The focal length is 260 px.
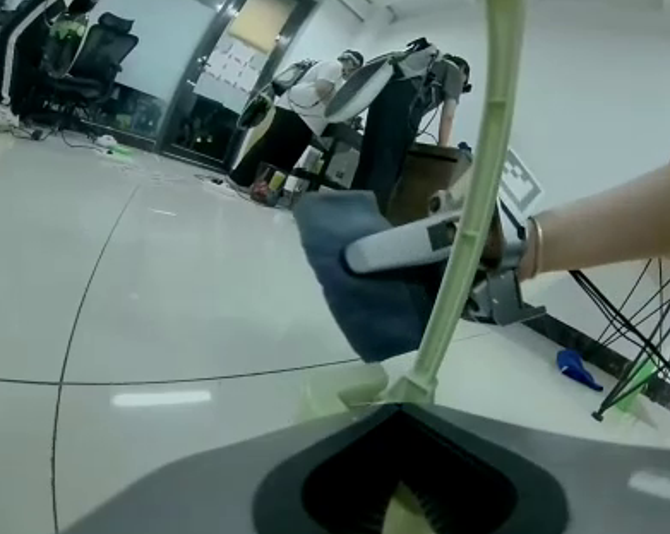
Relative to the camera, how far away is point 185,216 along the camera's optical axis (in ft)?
2.49

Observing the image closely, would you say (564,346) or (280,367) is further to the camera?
(564,346)

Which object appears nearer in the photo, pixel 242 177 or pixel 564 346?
pixel 564 346

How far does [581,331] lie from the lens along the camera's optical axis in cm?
94.9

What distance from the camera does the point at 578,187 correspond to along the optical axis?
1064 mm

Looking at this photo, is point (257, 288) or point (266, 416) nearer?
point (266, 416)

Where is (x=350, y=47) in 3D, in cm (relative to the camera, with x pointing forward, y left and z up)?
(293.9, -7.2, 296.9)

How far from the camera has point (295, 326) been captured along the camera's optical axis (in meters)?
0.41

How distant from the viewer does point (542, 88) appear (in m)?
1.25

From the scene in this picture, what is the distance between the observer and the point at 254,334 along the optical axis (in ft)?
1.13

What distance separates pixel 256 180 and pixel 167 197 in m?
0.98

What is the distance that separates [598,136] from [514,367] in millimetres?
1596

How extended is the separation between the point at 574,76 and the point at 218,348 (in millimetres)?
2368

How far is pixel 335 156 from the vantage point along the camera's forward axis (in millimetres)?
2184

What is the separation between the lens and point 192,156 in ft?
9.53

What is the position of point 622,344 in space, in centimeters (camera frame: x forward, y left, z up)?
(75.9, -140.5, -38.3)

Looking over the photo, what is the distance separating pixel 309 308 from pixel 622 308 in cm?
151.4
